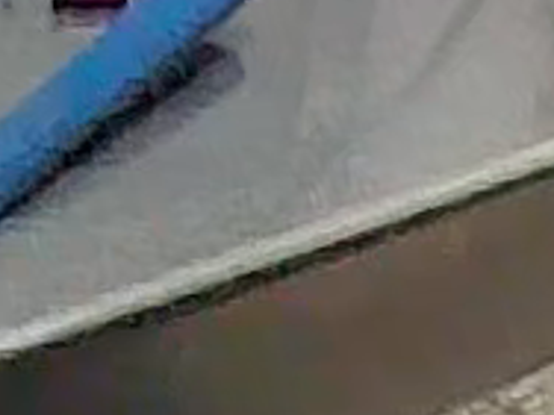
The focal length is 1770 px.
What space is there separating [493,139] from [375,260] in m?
0.253

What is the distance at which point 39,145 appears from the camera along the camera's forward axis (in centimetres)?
30.8

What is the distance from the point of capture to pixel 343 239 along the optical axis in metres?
0.306

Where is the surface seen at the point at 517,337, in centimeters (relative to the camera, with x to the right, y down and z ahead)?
(4.8, 2.6, 35.4)

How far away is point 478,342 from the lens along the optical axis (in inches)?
13.56

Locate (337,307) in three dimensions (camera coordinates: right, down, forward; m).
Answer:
(0.011, 0.018, 0.315)

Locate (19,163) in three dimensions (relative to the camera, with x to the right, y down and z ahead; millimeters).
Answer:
(-44, -8, 303)

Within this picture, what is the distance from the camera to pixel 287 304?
0.308 metres

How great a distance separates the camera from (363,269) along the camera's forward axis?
0.313 m

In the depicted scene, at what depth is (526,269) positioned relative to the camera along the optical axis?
34.6cm

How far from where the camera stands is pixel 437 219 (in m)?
0.322

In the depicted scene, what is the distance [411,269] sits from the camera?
1.055ft

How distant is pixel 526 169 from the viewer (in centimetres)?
33.6
